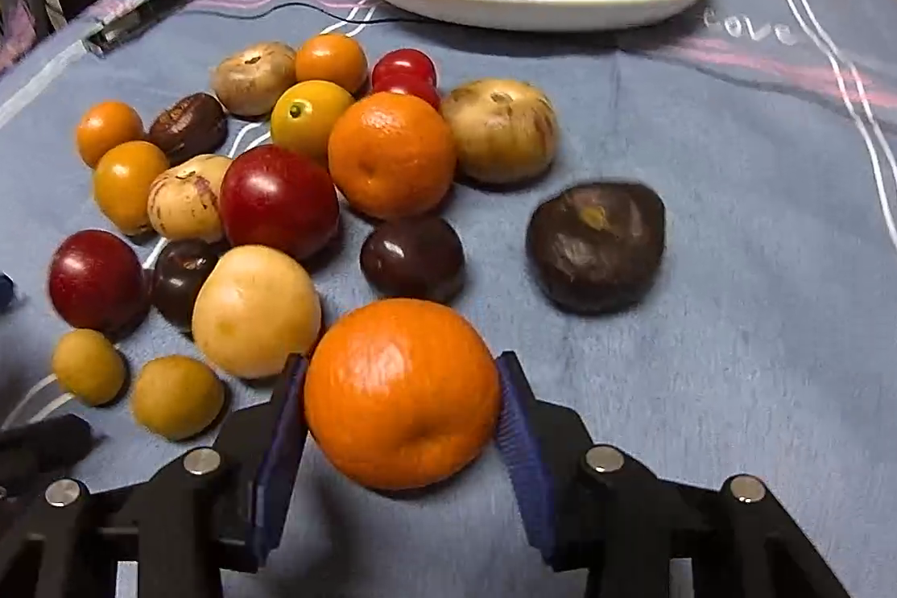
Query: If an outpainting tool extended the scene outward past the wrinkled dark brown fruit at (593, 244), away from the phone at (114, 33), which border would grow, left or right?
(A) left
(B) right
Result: B
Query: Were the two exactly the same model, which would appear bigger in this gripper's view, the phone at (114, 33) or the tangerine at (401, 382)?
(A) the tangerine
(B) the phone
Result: A
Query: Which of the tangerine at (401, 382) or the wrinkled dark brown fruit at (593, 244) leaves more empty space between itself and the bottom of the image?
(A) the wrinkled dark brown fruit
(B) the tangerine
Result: A
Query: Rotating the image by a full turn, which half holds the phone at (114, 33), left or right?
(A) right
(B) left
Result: B
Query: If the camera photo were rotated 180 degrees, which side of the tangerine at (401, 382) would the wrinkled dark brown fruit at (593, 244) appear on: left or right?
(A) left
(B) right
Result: A
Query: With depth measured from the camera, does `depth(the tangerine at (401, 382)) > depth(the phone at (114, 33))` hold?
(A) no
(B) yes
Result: A
